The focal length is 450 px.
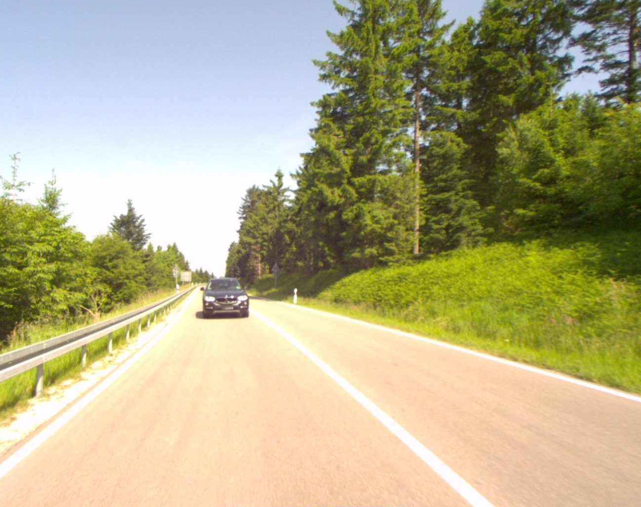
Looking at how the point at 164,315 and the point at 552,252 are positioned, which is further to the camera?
the point at 552,252

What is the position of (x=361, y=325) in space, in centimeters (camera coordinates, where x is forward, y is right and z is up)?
(1708, 137, -269)

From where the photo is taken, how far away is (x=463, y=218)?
26.8 m

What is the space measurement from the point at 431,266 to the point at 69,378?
19.3m

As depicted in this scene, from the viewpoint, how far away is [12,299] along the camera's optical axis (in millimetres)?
11492

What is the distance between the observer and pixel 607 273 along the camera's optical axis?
14474 millimetres

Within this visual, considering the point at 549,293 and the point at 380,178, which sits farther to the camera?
the point at 380,178

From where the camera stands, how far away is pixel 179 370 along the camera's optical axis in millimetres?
8080

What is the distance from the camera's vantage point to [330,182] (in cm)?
3222

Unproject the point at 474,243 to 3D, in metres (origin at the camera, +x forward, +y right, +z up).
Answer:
(25.61, 7.80, 0.46)

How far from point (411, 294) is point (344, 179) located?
541 inches

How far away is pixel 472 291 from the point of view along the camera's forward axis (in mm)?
17607

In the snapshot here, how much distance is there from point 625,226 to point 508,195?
6155mm

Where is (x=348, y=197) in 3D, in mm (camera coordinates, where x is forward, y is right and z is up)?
(31791, 1581, 3707)

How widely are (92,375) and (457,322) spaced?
11.5m

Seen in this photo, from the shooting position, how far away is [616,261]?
16315 mm

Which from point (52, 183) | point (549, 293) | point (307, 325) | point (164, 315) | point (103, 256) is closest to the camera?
point (549, 293)

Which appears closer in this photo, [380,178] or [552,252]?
[552,252]

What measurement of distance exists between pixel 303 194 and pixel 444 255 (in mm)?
35842

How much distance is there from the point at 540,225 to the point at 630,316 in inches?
589

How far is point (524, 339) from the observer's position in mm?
12620

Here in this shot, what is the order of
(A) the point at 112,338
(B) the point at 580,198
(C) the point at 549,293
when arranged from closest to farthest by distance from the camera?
1. (A) the point at 112,338
2. (C) the point at 549,293
3. (B) the point at 580,198

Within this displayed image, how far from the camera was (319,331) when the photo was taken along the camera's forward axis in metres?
14.4
